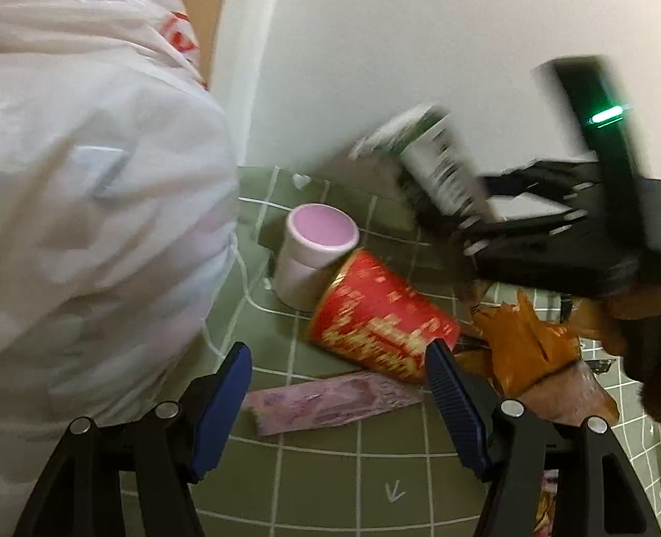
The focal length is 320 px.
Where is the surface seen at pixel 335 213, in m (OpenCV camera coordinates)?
(0.003, -0.040, 0.228)

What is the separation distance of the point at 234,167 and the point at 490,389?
0.124 meters

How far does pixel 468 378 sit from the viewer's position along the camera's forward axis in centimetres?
8.6

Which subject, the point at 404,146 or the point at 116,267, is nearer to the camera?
the point at 116,267

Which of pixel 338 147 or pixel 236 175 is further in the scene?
pixel 338 147

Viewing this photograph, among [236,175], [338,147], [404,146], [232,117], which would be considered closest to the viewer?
[236,175]

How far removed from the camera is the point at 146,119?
0.069 m

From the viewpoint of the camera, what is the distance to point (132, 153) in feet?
0.218

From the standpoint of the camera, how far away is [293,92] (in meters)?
0.225

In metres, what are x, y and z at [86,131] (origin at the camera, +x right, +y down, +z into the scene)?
(-0.056, -0.032, 0.052)

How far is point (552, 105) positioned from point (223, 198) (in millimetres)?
282

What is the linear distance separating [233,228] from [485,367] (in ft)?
0.651

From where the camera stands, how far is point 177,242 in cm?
10.2

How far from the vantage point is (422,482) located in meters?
0.162

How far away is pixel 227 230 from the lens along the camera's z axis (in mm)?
153

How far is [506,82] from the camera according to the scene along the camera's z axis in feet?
0.662

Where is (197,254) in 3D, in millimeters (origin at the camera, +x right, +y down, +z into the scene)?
(-56, -6, 126)

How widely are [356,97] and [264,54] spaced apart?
0.268ft

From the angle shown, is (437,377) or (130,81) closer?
(130,81)

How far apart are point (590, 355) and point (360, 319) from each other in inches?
11.62

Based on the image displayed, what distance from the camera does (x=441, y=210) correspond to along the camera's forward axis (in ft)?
0.629

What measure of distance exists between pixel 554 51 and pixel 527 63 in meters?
0.033

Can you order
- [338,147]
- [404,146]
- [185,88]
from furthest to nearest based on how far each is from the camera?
1. [338,147]
2. [404,146]
3. [185,88]
